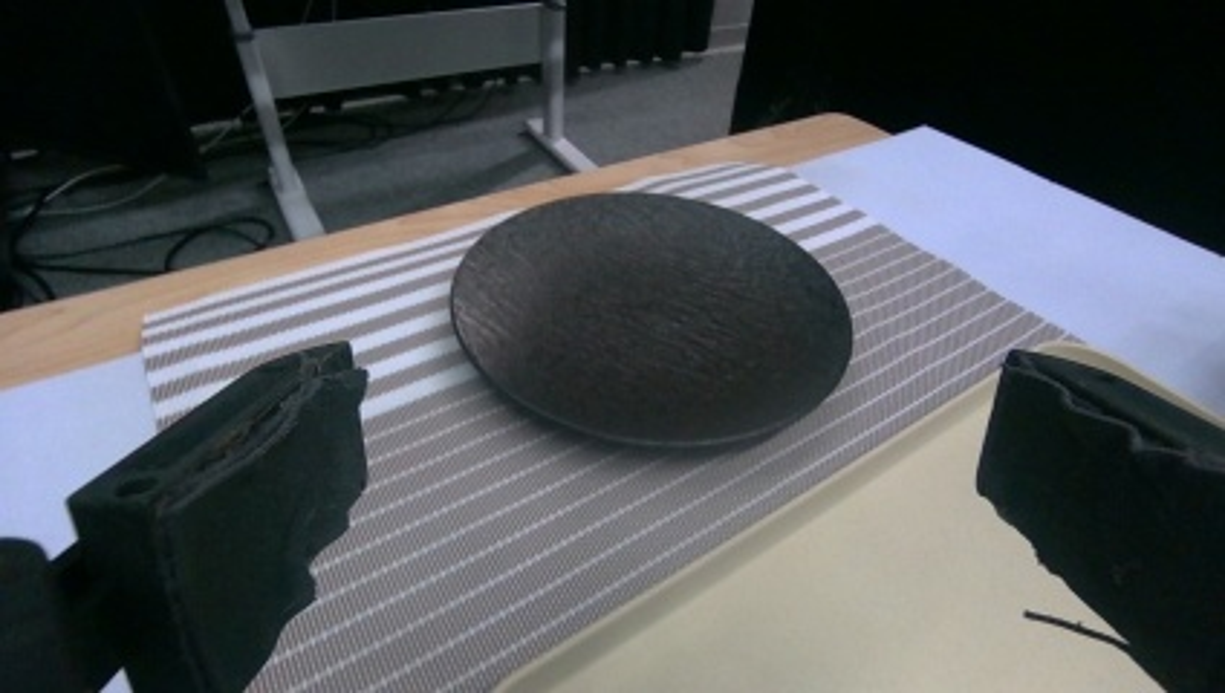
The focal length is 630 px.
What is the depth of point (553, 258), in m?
0.363
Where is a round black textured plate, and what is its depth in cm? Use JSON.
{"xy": [651, 321], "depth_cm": 33.6}
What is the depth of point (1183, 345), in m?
0.371
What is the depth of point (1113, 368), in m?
0.333
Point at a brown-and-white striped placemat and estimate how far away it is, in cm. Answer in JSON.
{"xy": [524, 524], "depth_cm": 25.0}
